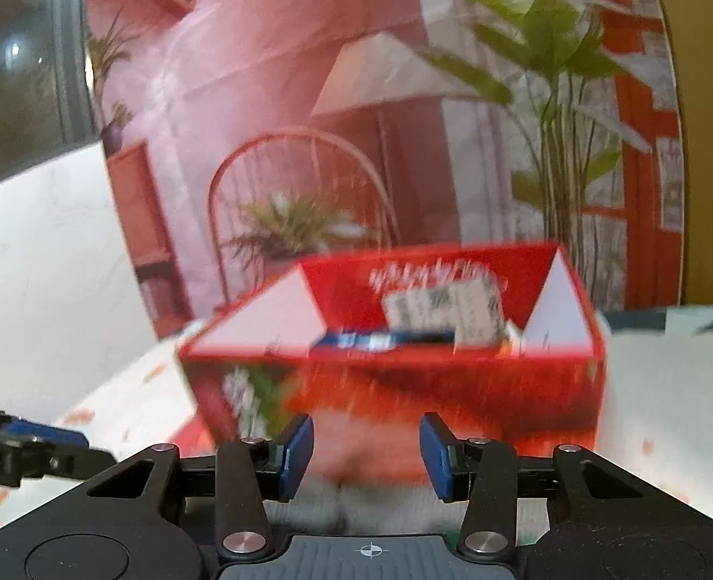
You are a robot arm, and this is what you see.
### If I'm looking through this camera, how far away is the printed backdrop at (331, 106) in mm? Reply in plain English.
Approximately 651 millimetres.

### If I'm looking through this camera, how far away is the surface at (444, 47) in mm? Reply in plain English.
Approximately 549 millimetres.

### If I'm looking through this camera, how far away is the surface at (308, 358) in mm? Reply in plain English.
Approximately 248 millimetres.

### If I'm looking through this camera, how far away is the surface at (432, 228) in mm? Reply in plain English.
Approximately 675 millimetres.

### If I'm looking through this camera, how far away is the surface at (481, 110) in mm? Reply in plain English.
Approximately 569 millimetres.

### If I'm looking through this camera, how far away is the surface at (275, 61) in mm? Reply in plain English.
Approximately 652 millimetres.

